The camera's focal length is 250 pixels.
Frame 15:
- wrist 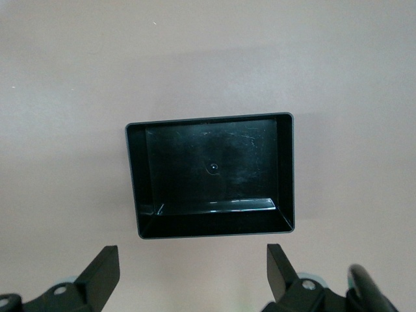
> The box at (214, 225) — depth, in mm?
around 556mm
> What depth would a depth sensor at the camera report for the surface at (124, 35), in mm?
around 544mm
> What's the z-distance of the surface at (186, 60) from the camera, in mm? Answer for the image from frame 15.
around 548mm
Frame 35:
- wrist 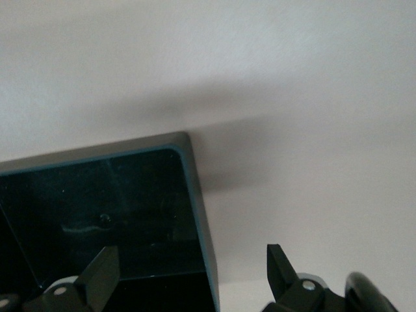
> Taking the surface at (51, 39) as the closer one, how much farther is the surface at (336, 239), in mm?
around 63mm
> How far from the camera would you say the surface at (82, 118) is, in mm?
around 323mm
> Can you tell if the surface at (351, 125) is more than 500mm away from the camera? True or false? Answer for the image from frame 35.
false
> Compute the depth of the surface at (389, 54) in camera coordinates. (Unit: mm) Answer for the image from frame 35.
around 281mm
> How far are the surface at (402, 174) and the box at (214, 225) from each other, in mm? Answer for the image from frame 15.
around 444mm
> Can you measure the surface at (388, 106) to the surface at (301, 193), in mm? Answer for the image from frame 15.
around 267mm
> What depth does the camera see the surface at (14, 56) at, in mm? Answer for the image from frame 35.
around 304mm
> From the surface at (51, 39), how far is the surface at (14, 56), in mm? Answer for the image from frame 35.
around 54mm
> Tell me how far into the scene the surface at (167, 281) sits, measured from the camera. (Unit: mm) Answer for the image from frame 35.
around 376mm
